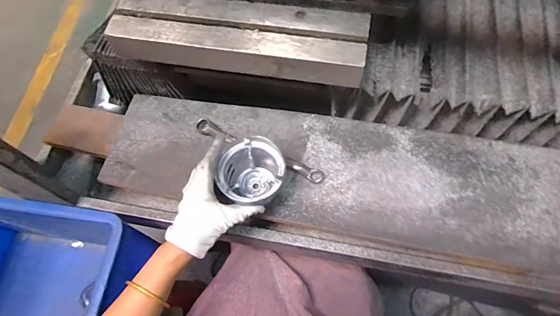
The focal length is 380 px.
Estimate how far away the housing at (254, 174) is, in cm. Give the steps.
Endpoints: (215, 169), (286, 169)
Real size ≈ 10.0 cm
Apparent size = 286 − 215 = 71 px
Depth = focal length × real size / apparent size = 380 × 10.0 / 71 = 53.5 cm
